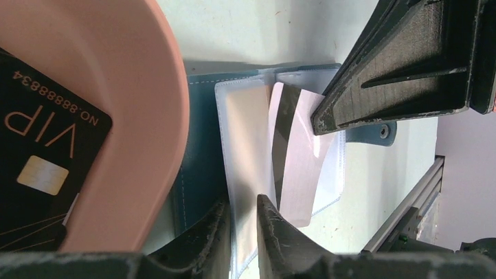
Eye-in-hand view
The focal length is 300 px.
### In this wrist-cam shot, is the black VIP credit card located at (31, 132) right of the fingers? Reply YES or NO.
NO.

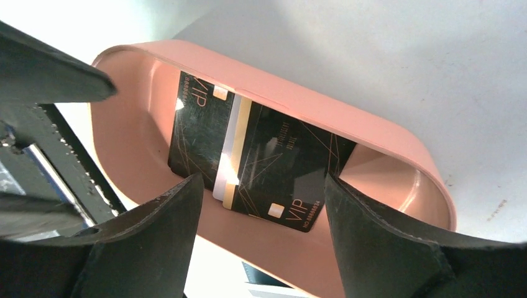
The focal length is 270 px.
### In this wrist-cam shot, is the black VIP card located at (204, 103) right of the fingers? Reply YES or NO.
NO.

